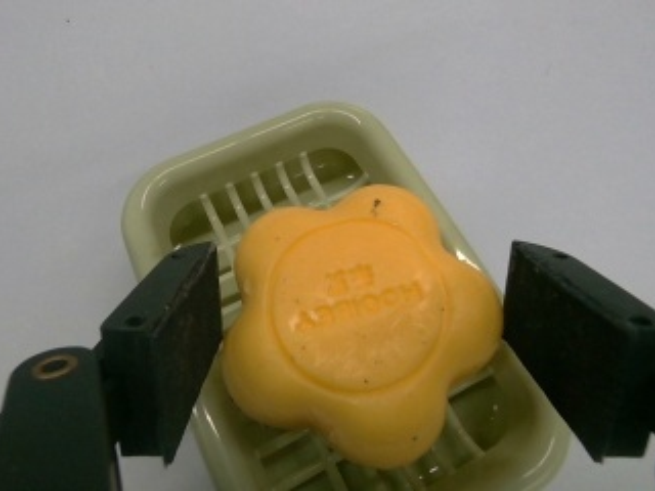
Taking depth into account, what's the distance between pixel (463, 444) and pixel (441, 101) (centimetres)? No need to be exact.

approx 13 centimeters

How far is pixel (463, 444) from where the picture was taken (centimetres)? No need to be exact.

Looks like 11 centimeters.

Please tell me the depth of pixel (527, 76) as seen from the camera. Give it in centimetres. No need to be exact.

It's 19 centimeters away.

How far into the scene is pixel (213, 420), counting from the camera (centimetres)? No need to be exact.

Around 10 centimeters.

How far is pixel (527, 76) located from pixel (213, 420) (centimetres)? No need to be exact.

18 centimeters or so.

